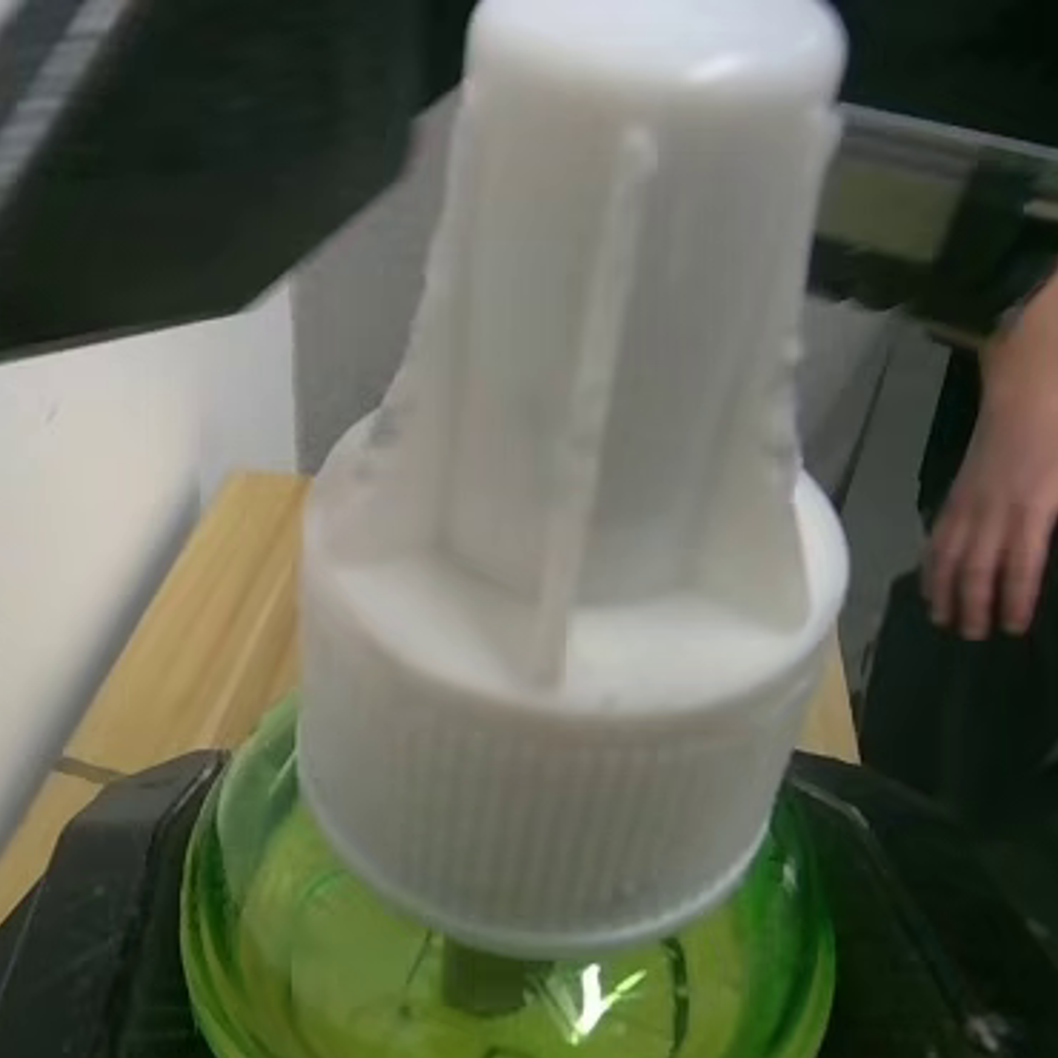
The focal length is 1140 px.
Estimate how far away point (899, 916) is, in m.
0.066
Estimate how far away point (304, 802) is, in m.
0.067
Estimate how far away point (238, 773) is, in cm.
7.5
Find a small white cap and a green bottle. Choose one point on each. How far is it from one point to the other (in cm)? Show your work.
Small white cap: at (493, 730), depth ≈ 5.4 cm
Green bottle: at (507, 942), depth ≈ 6.1 cm
Offset across the image ≈ 1.2 cm
Depth offset = 6.1 - 5.4 = 0.7 cm
Total distance = √(offset across the image² + depth offset²) = √(1.2² + 0.7²) = 1.4 cm
